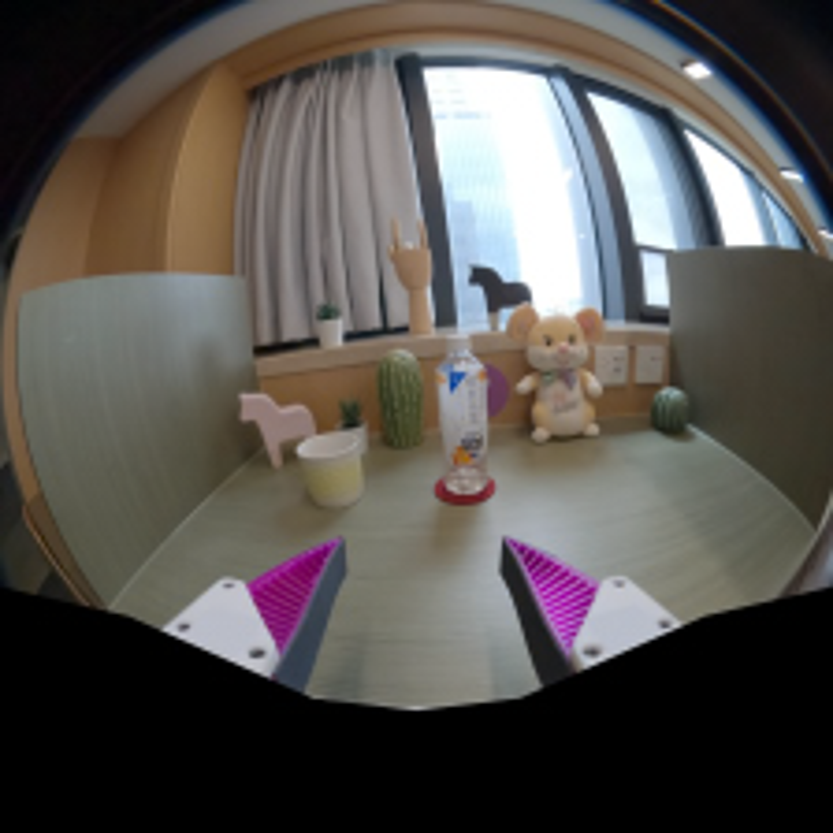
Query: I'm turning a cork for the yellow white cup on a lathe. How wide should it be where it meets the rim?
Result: about 3.4 in
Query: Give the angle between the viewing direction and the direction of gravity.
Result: about 72°
